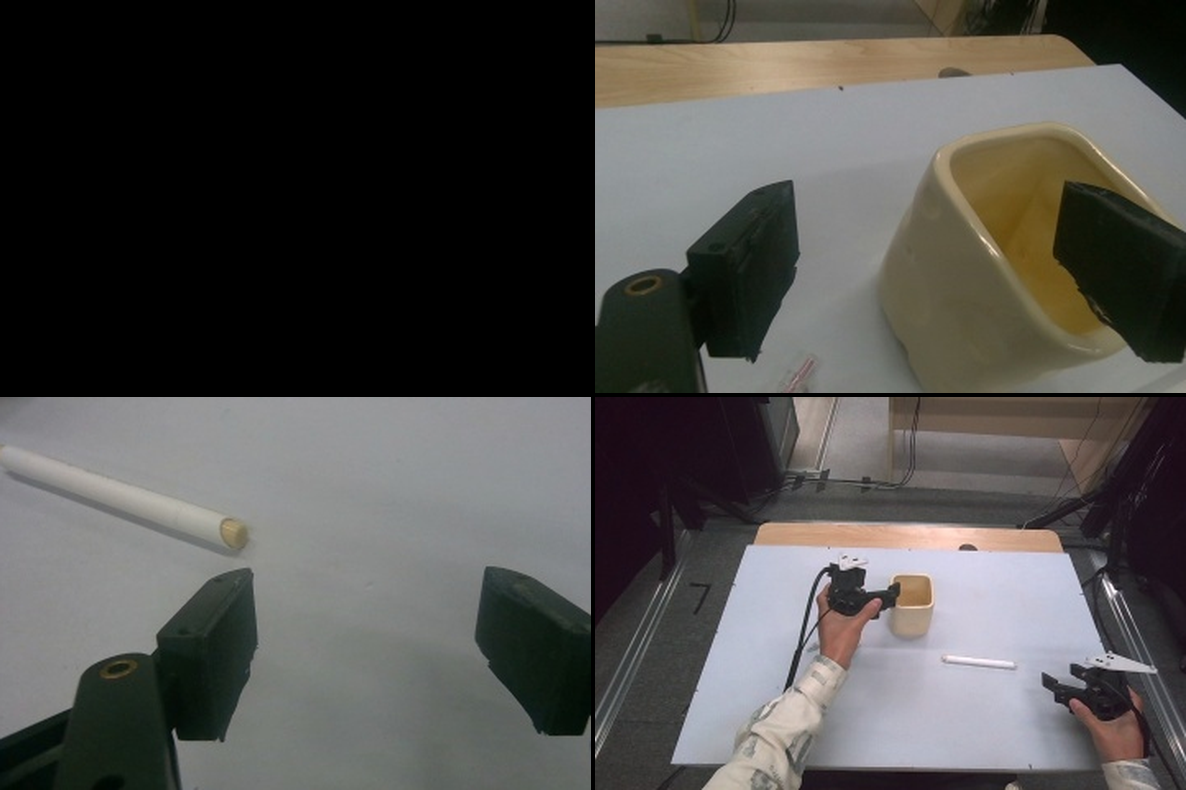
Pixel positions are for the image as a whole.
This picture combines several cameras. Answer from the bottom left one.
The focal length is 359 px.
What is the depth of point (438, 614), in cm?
13.5
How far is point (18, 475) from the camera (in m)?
0.184
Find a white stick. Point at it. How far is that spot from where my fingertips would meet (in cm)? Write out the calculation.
Where the fingertips would meet: pixel (370, 614), depth ≈ 11.2 cm
White stick: pixel (117, 496), depth ≈ 16.2 cm
Ahead = object depth - fingertip depth = 16.2 - 11.2 = 5.0 cm
Right of the fingertips ≈ -11.1 cm
Down from the fingertips ≈ -5.1 cm
Total distance = √(ahead² + right² + down²) = √(5.0² + (-11.1)² + (-5.1)²) = 13.2 cm
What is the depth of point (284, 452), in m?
0.177
